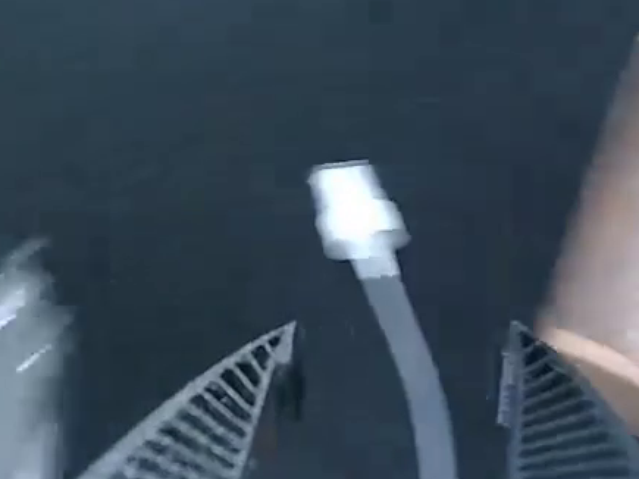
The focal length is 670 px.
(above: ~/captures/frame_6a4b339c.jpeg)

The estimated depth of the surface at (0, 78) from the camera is 0.340 m.
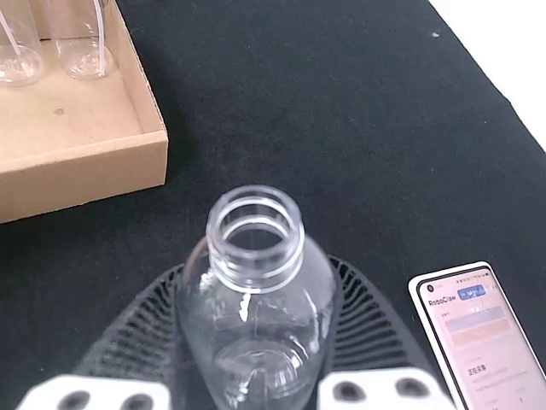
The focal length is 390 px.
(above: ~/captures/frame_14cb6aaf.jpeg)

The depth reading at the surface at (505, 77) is 0.396 m.
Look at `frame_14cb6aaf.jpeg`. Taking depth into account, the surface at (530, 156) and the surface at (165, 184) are 0.318 m apart.
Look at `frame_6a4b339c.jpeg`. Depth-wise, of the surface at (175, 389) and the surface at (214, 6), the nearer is the surface at (175, 389).
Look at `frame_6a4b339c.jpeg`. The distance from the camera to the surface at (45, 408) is 0.274 m.
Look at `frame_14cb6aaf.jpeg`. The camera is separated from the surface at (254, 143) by 0.288 m.
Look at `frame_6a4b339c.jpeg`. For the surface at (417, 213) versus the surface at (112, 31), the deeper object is the surface at (112, 31).
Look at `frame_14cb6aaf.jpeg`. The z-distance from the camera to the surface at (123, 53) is 0.256 m.
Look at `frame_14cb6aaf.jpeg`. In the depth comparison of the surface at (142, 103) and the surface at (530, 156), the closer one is the surface at (142, 103).
